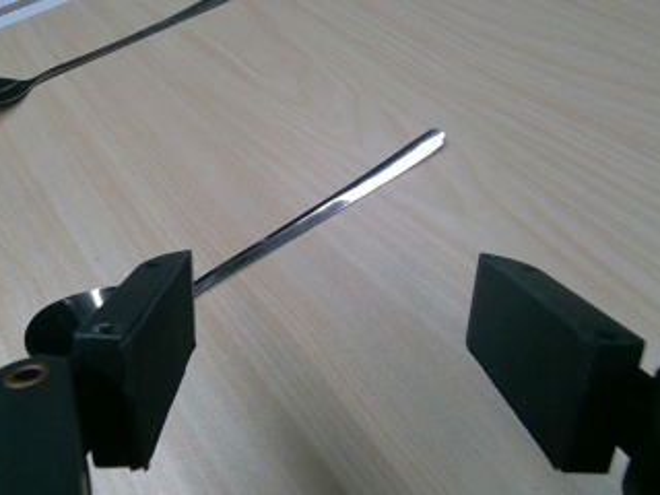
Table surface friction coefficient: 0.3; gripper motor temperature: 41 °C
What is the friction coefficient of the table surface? The table surface has a friction coefficient of 0.3.
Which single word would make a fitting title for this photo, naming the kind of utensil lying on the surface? Spoons
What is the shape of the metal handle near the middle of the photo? Long, thin and nearly straight
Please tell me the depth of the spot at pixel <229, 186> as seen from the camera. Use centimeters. 19.5
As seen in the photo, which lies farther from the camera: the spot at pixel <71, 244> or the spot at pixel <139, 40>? spot at pixel <139, 40>
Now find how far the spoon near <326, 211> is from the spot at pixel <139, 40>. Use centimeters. 17.6
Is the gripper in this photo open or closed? The gripper is open.
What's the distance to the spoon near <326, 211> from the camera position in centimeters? 18.7
